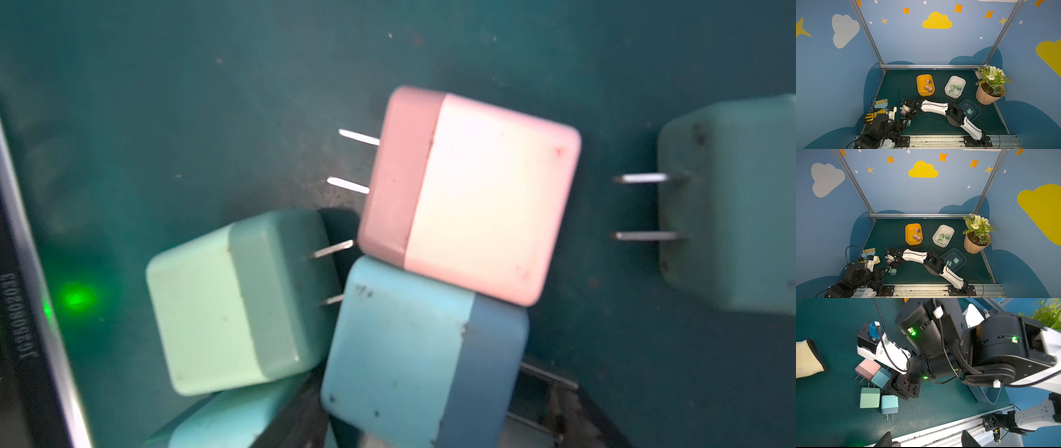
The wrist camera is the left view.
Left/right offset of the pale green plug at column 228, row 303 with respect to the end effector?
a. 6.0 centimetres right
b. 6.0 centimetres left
b. 6.0 centimetres left
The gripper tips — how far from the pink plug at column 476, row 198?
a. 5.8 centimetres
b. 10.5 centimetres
a. 5.8 centimetres
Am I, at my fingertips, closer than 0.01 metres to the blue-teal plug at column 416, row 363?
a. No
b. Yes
a. No
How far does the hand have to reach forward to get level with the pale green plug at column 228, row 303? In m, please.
0.007 metres
